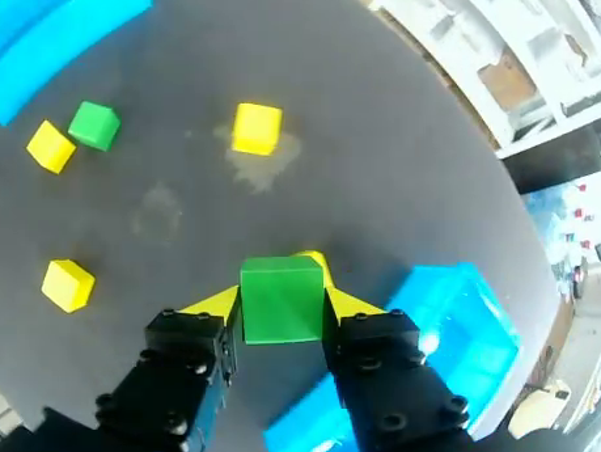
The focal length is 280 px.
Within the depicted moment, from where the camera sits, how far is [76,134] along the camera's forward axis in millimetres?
159

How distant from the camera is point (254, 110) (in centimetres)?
19.5

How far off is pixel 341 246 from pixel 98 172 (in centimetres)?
21.9

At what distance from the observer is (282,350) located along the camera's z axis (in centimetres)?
21.4

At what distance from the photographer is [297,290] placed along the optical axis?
10.4cm

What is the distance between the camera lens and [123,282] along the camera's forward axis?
0.19 metres

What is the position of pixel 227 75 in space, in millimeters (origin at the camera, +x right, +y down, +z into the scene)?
(-67, -136, 220)

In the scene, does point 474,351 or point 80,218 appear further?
point 474,351

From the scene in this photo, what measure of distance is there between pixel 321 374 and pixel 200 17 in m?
0.37

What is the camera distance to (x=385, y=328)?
0.264ft

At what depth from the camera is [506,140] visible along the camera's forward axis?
3.800 feet

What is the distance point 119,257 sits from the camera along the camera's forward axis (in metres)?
0.19

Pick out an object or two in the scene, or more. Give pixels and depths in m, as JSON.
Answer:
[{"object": "held green cube", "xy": [280, 292], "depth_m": 0.103}, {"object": "loose green cube", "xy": [94, 123], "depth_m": 0.163}]

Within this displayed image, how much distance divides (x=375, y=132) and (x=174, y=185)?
18.9 cm

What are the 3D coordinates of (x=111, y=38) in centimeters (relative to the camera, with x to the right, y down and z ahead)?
(-20.1, -19.0, 19.0)

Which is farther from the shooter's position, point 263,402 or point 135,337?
point 263,402

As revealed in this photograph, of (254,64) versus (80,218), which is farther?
(254,64)

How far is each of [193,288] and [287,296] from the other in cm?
12.8
